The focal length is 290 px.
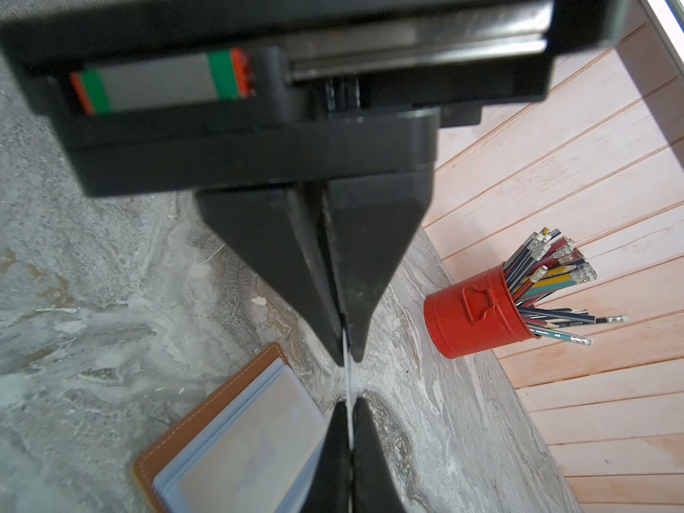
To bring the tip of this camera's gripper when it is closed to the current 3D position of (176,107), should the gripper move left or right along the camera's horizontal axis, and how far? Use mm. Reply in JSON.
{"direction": "left", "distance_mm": 29}

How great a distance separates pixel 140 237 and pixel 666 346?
2.267 feet

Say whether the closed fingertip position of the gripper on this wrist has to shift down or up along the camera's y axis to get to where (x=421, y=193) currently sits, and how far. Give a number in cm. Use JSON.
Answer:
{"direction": "up", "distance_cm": 6.0}

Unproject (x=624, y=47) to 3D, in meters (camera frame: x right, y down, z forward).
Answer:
(0.375, -0.259, 0.368)

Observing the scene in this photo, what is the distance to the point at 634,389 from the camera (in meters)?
0.467

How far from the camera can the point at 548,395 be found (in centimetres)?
53.8

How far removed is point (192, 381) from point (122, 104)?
177 mm

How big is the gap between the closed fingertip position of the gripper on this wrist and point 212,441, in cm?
11.9

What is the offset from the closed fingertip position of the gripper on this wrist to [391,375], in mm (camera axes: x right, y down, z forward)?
(52, 72, 216)

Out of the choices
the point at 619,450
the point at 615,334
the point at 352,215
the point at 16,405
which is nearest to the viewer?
the point at 352,215

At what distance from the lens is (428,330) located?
0.399m

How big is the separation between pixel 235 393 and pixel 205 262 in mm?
92

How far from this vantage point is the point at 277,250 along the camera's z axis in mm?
63

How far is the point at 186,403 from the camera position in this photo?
178 mm

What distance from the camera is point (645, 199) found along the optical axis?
0.399m

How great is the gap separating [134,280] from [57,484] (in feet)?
0.318

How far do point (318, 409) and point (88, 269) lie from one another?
0.173m

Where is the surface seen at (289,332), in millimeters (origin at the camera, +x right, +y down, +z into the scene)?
(-45, 60, 246)

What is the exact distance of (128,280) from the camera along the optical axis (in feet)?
0.597

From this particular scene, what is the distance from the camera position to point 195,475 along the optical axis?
0.159 metres

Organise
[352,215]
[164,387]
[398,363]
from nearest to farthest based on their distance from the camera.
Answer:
[352,215], [164,387], [398,363]

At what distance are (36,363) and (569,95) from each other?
2.004ft

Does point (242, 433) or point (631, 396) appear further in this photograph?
point (631, 396)

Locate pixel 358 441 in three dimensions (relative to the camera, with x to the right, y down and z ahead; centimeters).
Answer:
(0.4, 4.5, 7.5)

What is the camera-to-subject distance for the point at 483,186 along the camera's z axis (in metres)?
0.497

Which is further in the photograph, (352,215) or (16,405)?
(16,405)

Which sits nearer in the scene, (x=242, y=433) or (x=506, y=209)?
(x=242, y=433)
